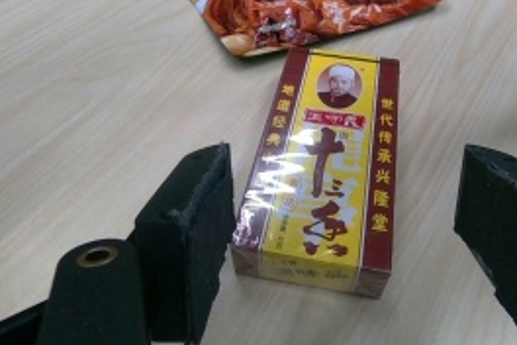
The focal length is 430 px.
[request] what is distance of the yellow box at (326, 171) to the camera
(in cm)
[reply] ~17.3 centimeters
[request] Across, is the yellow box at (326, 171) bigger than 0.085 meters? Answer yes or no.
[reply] no
